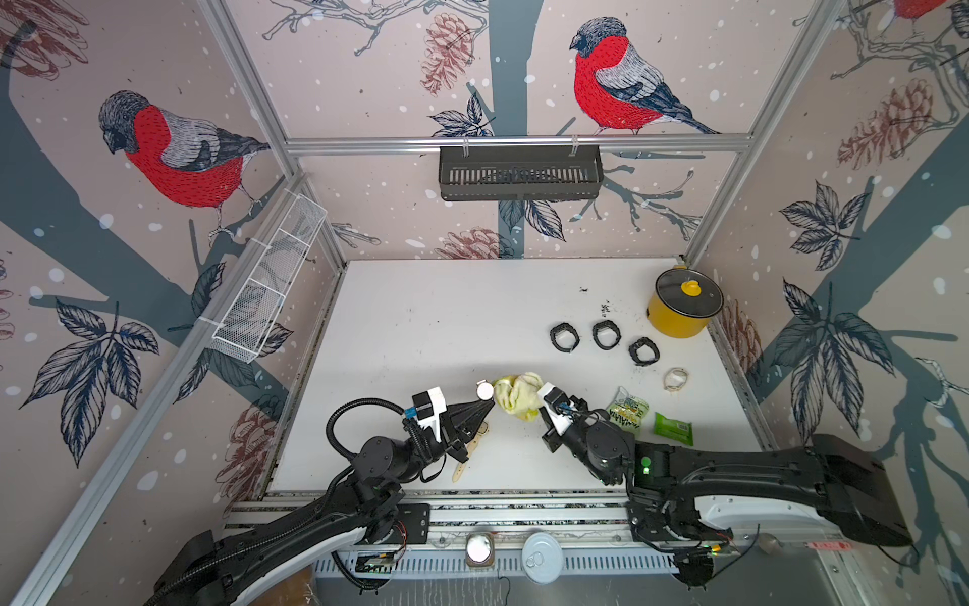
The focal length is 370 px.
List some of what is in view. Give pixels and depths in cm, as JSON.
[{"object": "yellow pot with glass lid", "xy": [683, 301], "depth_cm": 98.3}, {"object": "glass spice jar silver lid", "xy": [479, 545], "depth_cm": 63.7}, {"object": "black hanging wire basket", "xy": [510, 172], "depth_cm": 107.9}]
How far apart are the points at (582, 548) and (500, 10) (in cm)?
110.6
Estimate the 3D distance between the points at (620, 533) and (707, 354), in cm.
53.7
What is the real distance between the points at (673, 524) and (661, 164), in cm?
86.5
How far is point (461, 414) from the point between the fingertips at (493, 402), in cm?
6.2
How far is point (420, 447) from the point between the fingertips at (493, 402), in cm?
14.2
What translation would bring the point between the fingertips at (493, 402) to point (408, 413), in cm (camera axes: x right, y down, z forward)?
-13.1, -0.8, -8.3
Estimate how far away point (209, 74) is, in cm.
74.7
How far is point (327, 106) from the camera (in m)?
0.90
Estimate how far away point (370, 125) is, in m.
0.92
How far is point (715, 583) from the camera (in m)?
0.69
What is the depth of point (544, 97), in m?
0.90
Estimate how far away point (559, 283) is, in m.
1.19
